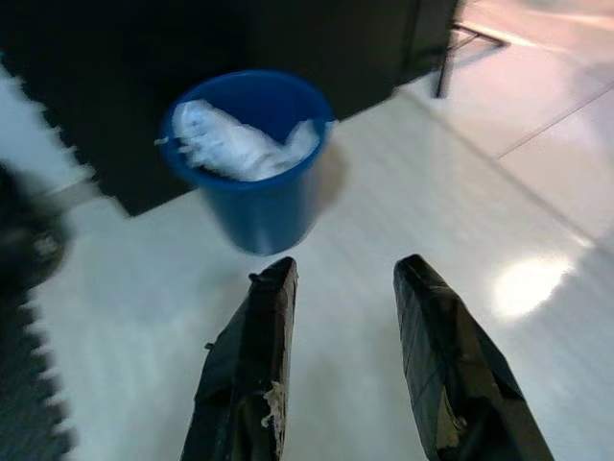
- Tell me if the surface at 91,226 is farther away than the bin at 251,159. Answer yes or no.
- yes
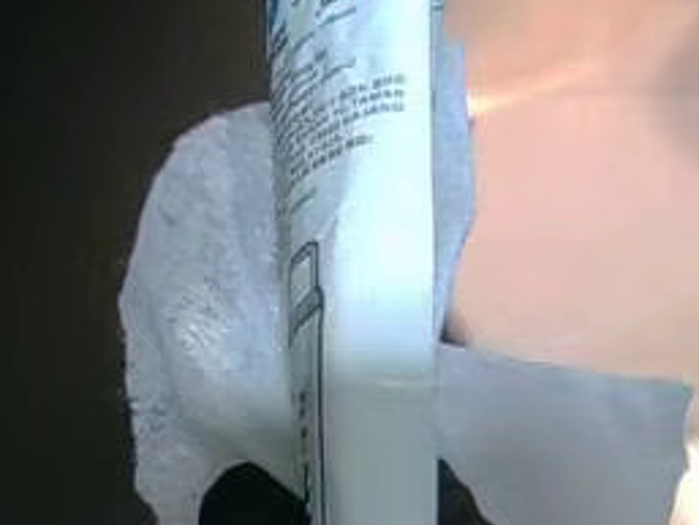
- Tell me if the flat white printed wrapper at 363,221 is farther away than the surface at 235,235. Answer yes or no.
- no
